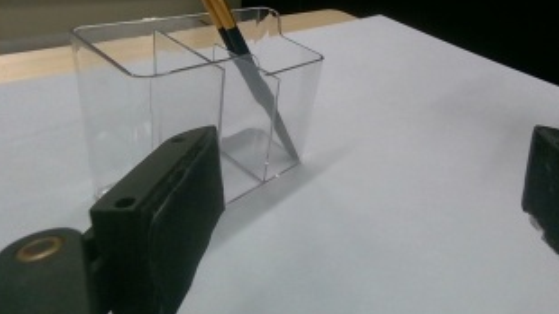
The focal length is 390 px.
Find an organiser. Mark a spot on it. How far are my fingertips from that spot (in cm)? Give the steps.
Where the fingertips would meet: pixel (367, 148), depth ≈ 11.4 cm
Organiser: pixel (164, 83), depth ≈ 16.3 cm
Ahead = object depth - fingertip depth = 16.3 - 11.4 = 4.9 cm
Right of the fingertips ≈ -8.0 cm
Down from the fingertips ≈ -2.4 cm
Straight-line distance = sqrt(ahead^2 + right^2 + down^2) = sqrt(4.9^2 + (-8.0)^2 + (-2.4)^2) = 9.7 cm
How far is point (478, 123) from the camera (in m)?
0.418
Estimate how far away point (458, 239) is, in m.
0.261
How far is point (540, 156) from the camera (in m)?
0.083
